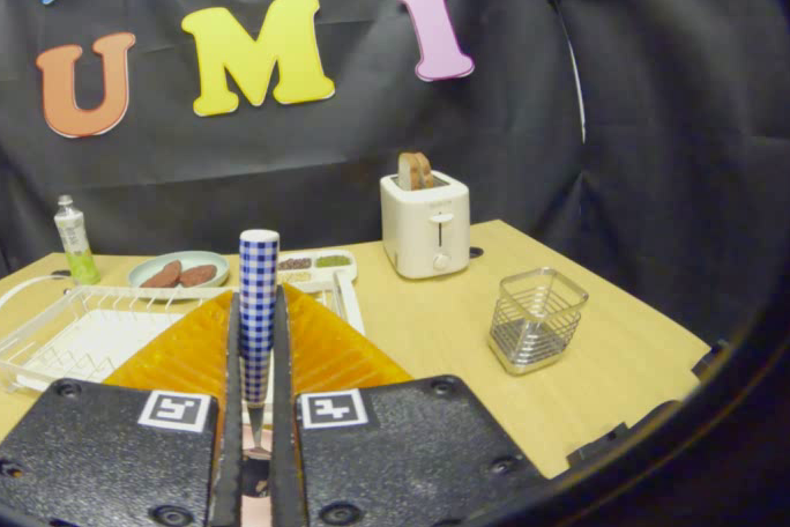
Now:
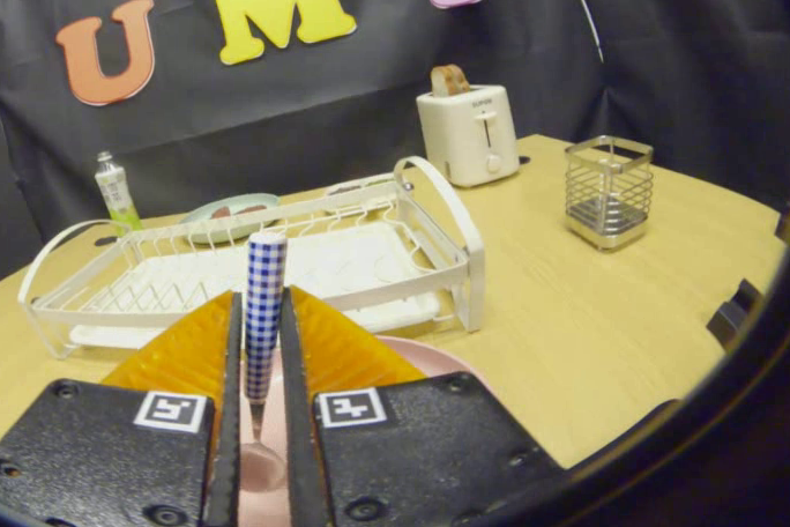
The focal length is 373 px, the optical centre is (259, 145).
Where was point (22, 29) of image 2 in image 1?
[5, 45]
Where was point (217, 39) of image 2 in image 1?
[193, 88]
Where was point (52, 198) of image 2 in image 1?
[16, 218]
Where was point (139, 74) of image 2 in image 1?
[112, 112]
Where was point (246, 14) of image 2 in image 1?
[225, 65]
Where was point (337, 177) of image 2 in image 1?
[292, 243]
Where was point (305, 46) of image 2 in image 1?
[279, 107]
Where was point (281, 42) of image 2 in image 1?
[256, 99]
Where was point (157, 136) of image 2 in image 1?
[123, 177]
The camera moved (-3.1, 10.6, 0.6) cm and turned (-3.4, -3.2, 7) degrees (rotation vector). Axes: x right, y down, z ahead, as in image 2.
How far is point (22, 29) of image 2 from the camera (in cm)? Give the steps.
In image 1: (5, 45)
Lens distortion: too large to triangulate
Depth ≈ 93.2 cm
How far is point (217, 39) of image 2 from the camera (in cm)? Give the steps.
In image 1: (193, 88)
Lens distortion: too large to triangulate
Depth ≈ 88.5 cm
